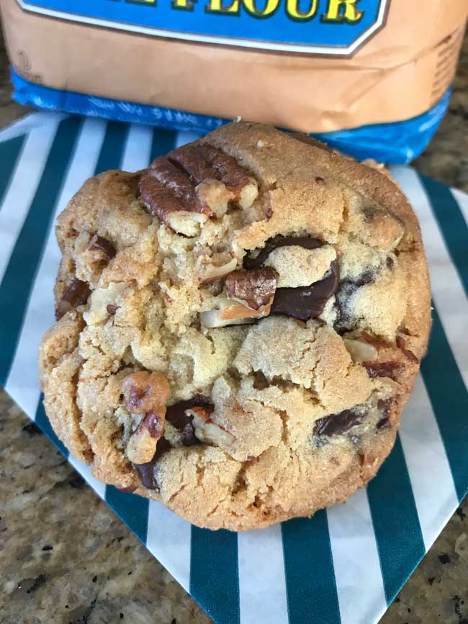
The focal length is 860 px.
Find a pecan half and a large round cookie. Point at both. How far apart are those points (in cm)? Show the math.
Pecan half: pixel (195, 186), depth ≈ 21.7 cm
Large round cookie: pixel (235, 327), depth ≈ 22.0 cm
Difference across the image ≈ 3.7 cm
Depth difference = 22.0 - 21.7 = 0.3 cm
Total distance = √(difference across the image² + depth difference²) = √(3.7² + 0.3²) = 3.7 cm
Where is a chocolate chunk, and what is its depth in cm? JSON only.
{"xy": [279, 244], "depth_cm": 21.6}
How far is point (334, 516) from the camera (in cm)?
23.5
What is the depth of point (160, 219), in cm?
21.7
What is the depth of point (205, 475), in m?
0.215
